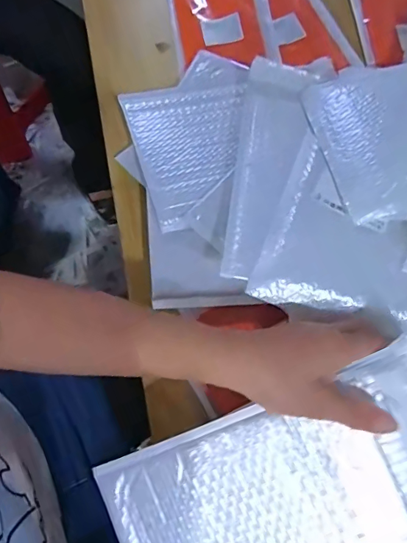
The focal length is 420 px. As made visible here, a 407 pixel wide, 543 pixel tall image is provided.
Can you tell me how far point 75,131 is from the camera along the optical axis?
3.780ft

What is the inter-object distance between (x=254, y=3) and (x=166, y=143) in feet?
0.819

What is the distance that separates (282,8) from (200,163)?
27.2 centimetres

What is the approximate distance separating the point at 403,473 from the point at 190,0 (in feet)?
2.071

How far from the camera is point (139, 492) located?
1.127 ft

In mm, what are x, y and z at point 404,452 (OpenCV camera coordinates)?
(150, 139, 342)

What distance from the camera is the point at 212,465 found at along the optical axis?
346 millimetres

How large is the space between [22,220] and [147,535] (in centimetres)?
101.7

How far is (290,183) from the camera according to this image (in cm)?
43.0

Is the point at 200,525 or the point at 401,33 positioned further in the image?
the point at 401,33

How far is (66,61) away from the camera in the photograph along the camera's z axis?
3.248ft

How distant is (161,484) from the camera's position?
345mm

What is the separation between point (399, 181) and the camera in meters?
0.421

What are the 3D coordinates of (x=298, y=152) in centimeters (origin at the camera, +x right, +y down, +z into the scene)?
(9.2, -12.1, 44.7)

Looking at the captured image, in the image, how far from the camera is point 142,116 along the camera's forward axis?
1.540 feet

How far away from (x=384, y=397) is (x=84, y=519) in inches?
13.70

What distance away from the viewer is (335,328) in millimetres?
346

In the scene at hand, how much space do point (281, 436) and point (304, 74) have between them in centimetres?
38.0

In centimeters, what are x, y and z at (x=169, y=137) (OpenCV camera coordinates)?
(-4.2, -14.7, 46.5)
